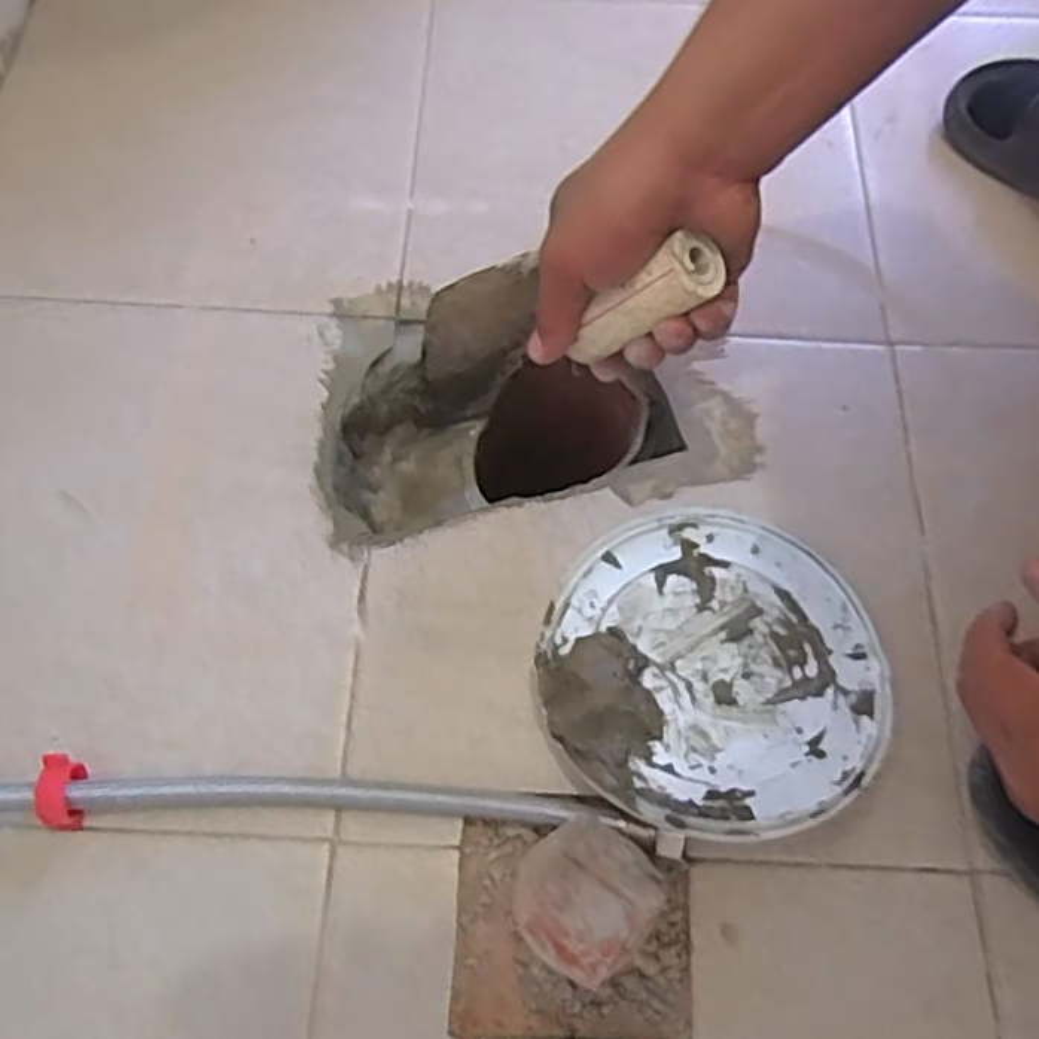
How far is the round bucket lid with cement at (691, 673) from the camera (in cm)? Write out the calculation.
Opposite edges: (534, 673), (890, 673)
Real span ≈ 17.5 cm
Apparent span = 890 − 534 = 356 px
Focal length ≈ 890 px
Depth = focal length × real span ÷ apparent span = 890 × 17.5 ÷ 356 = 43.8 cm
